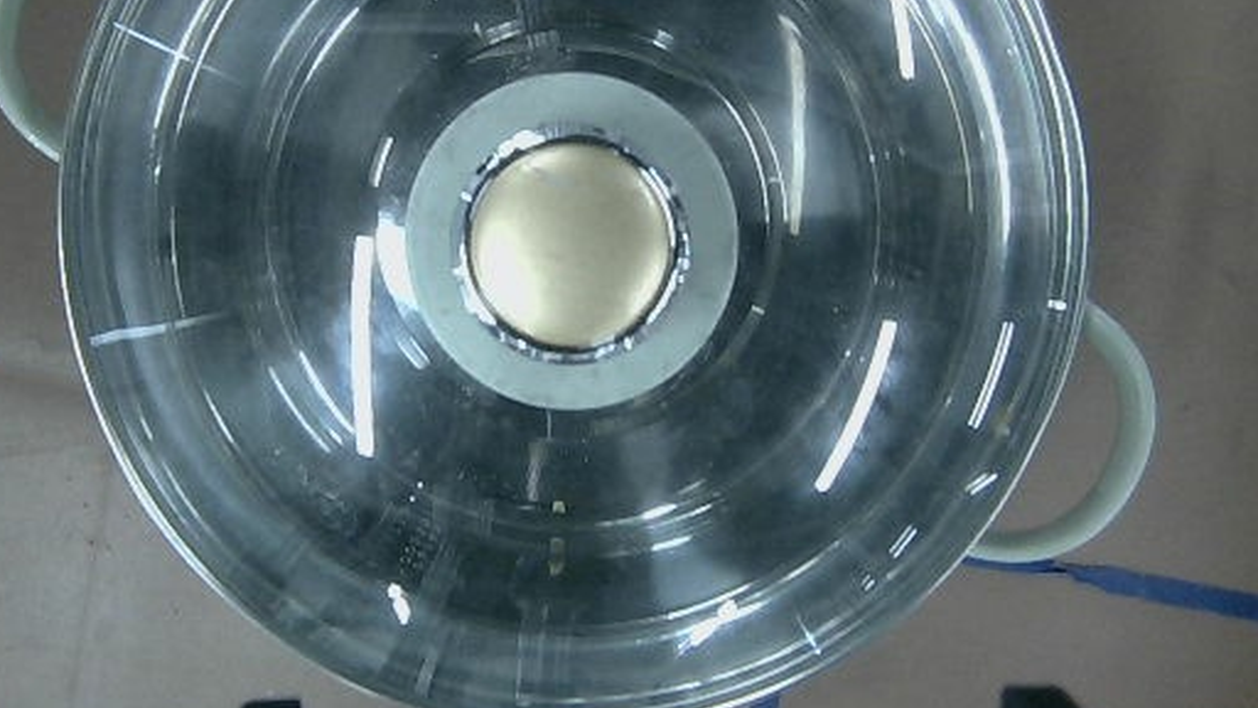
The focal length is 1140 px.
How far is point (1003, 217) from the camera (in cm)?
27.9
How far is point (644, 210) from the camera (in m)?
0.210
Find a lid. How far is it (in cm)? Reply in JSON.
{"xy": [573, 180], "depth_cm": 20.9}
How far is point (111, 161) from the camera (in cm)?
26.6
